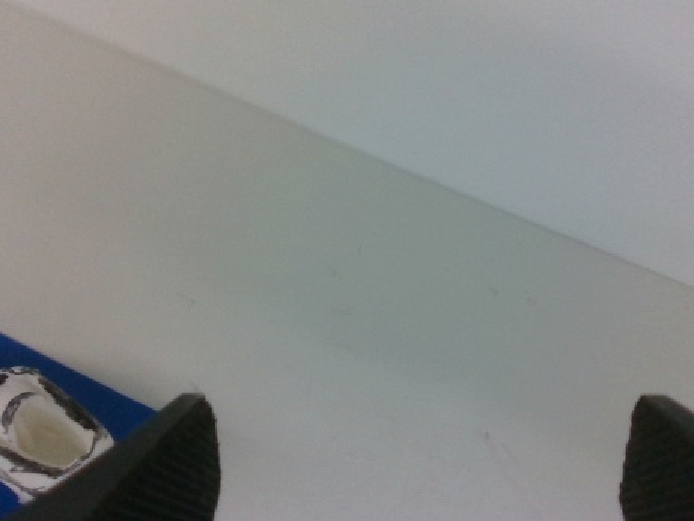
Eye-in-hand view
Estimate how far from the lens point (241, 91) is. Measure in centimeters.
65.3 centimeters.
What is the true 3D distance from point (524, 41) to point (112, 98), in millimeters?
390 millimeters.
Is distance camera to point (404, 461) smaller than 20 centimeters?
No.
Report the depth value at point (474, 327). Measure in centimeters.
52.1 centimeters.
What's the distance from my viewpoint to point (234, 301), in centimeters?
50.9 centimeters.
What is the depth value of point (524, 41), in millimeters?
506 millimeters.
